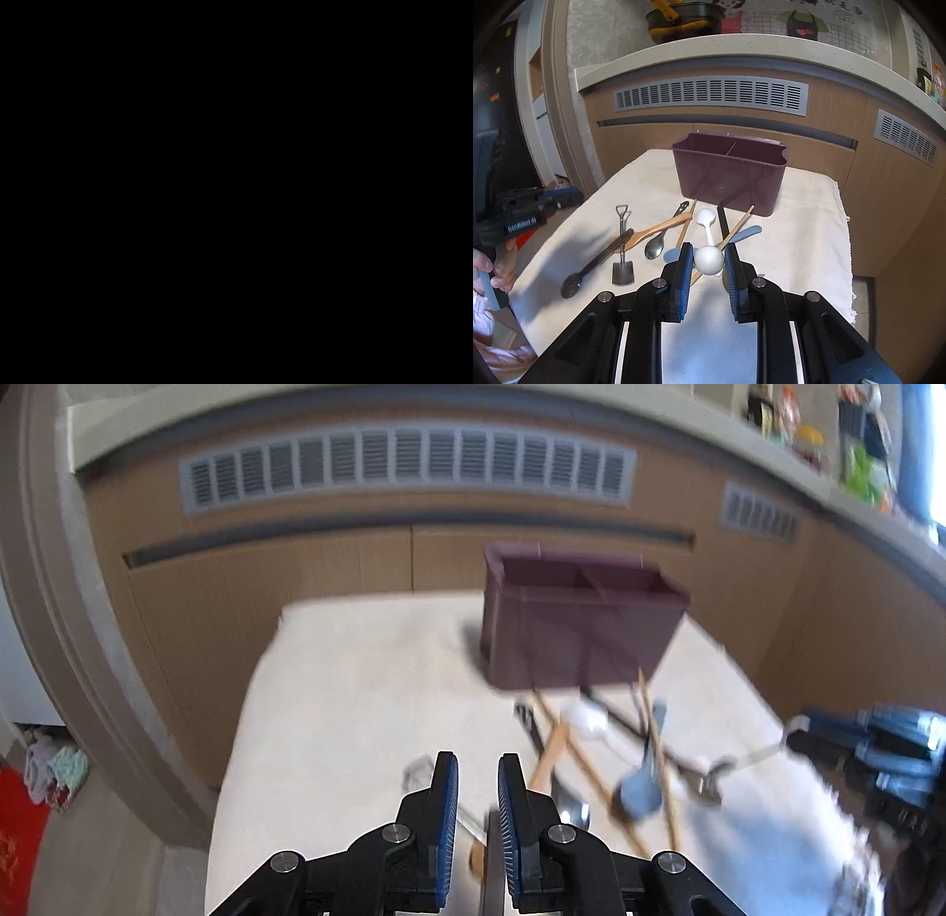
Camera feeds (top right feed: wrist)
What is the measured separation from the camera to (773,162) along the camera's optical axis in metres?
0.305

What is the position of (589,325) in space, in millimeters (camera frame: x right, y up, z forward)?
(-45, -48, 46)

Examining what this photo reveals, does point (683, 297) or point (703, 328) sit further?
point (703, 328)

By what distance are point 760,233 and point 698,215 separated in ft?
0.354

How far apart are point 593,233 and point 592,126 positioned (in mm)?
572

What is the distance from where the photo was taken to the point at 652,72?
1.335 feet

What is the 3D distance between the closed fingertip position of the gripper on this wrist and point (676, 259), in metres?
0.109

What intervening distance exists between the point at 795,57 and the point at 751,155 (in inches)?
9.69

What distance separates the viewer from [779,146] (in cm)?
28.6

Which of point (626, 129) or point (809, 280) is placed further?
point (626, 129)

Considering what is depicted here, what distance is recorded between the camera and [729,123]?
44.3 cm

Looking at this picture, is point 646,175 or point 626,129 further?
point 626,129

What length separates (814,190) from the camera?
1.142 feet

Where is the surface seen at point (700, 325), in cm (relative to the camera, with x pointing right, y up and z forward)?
(-0.9, -14.2, 17.1)

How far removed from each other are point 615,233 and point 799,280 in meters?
0.299

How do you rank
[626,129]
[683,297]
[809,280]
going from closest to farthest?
[683,297] → [809,280] → [626,129]

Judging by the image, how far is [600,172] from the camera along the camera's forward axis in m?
0.743

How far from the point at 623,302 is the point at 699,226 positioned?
231 mm

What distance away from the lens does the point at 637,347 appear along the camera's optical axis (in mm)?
39

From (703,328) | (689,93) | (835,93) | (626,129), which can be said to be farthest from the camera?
(626,129)

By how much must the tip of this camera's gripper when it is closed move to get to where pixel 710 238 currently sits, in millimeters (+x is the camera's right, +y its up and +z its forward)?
(2, -21, 141)

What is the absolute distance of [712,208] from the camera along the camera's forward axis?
328mm

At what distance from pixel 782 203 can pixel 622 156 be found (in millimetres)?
603

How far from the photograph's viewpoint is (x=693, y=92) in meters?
0.412

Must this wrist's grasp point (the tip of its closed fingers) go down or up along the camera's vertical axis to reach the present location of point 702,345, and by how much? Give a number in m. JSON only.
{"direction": "down", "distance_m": 0.121}

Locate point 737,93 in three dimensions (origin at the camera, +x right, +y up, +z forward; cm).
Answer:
(6.8, 25.7, 37.8)

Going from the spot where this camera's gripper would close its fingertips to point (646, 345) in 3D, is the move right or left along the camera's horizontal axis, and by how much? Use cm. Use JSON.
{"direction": "left", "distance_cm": 2.0}
